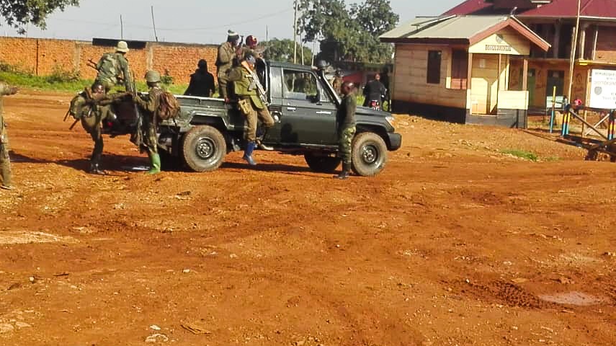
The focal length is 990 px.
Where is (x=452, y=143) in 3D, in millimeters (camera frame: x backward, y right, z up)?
(-26000, 3801, 785)

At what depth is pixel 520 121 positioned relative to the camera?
3361 cm

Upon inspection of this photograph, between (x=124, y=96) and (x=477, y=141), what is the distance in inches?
560

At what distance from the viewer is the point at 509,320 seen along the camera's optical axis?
28.2ft

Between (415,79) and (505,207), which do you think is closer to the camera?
(505,207)

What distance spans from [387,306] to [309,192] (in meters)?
5.45

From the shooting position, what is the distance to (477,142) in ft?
87.9

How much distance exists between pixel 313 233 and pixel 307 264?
1.39 metres

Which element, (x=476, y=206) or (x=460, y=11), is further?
(x=460, y=11)

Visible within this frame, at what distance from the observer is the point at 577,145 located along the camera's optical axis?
26.7 m

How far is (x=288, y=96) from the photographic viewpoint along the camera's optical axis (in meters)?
15.9

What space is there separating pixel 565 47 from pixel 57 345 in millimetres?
39927

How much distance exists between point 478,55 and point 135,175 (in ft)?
67.2

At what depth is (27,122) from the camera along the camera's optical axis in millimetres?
24212

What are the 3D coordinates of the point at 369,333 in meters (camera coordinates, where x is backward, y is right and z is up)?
(-7.95, 0.50, -1.29)

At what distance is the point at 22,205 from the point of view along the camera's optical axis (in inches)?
492

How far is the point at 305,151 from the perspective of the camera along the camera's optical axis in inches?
651

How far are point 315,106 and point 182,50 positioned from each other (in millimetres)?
31706

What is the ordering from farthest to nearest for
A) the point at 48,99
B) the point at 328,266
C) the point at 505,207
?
the point at 48,99 > the point at 505,207 > the point at 328,266

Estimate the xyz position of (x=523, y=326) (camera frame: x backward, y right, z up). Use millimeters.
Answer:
(-8429, 1829, -1301)

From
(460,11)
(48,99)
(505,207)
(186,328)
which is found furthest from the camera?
(460,11)

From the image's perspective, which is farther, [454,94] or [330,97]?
[454,94]

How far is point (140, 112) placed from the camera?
48.4ft
